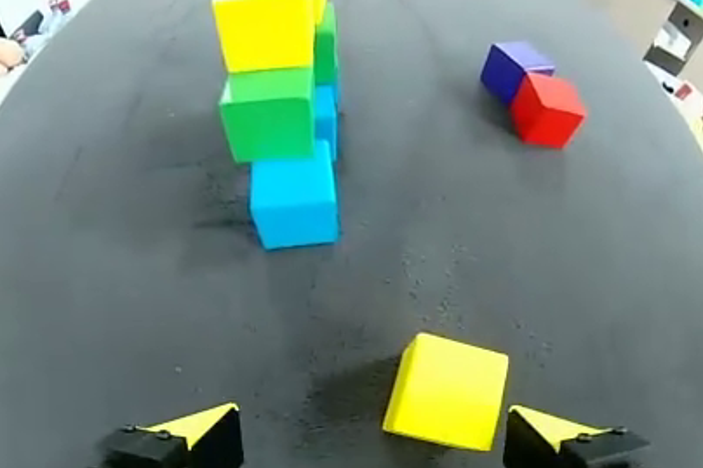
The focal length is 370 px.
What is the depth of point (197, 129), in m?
0.17
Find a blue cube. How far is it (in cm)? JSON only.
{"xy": [294, 207], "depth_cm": 12.5}
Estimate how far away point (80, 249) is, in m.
0.14
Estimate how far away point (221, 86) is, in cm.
18.7
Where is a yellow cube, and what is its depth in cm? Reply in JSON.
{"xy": [446, 401], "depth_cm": 10.1}
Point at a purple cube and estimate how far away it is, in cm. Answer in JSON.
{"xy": [512, 60], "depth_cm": 17.5}
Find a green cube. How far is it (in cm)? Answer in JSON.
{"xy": [268, 113], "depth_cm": 10.7}
